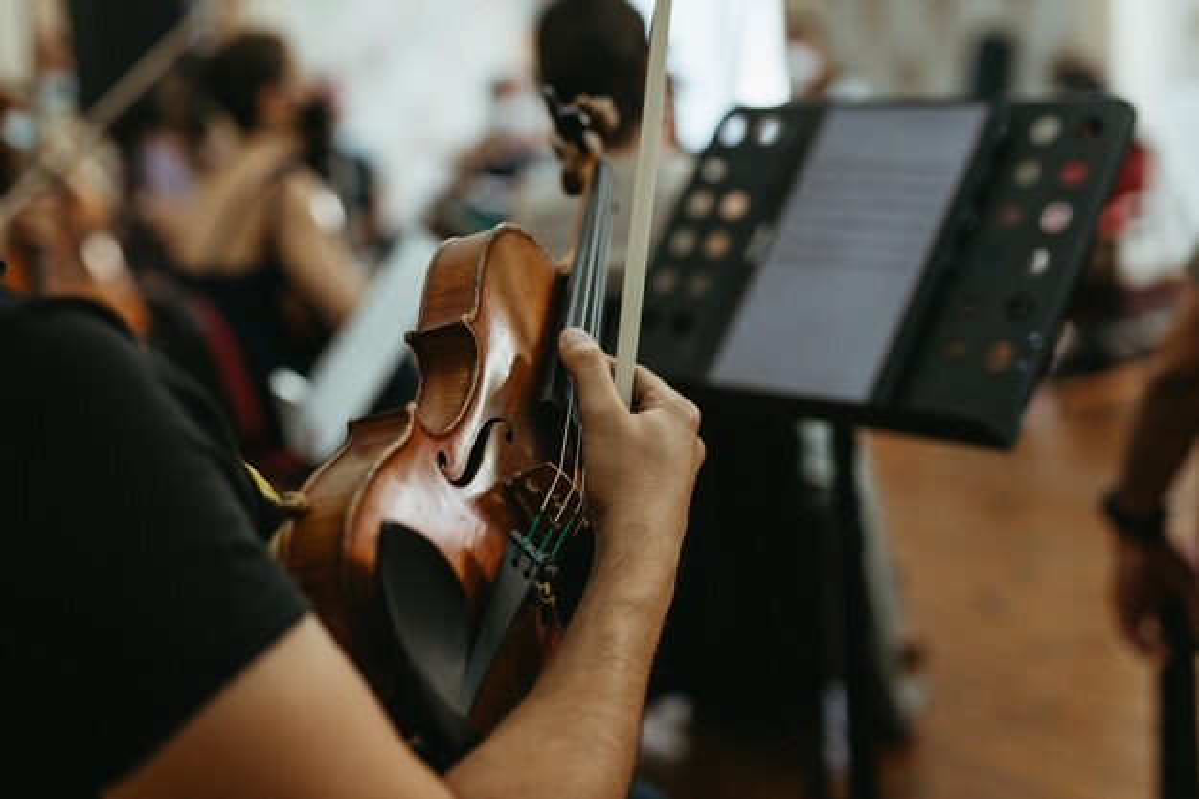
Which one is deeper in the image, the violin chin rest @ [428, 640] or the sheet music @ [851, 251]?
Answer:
the sheet music
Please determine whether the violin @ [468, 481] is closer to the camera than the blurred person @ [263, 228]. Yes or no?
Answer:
yes
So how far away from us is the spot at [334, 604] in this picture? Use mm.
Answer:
1023 millimetres
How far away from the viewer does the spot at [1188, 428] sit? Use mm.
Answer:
1727 millimetres
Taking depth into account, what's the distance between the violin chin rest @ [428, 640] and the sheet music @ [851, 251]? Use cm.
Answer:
82.7 centimetres
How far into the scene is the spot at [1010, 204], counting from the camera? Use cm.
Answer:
165.9 centimetres
